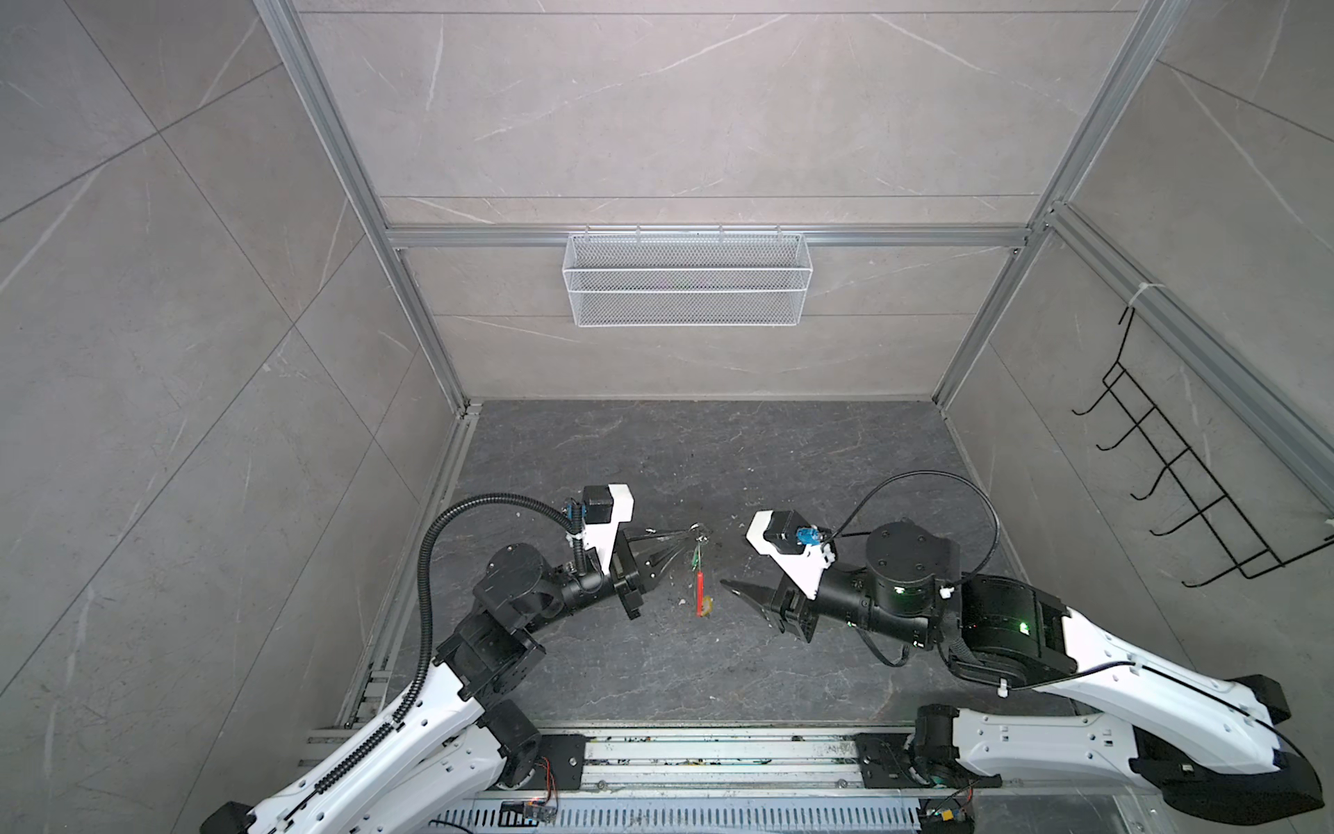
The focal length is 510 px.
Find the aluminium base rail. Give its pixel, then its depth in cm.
(618, 759), 76.5 cm
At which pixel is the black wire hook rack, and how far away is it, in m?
(1152, 426), 0.734 m
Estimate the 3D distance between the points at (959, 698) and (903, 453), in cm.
50.2
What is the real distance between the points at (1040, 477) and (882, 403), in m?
0.363
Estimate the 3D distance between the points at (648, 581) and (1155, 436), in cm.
75.8
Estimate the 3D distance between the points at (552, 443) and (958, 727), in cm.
89.5
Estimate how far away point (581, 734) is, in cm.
78.2
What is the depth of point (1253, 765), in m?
0.397
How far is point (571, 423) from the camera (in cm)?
118.7
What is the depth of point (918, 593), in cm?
39.4
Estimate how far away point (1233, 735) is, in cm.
39.5
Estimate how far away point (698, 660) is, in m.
0.851
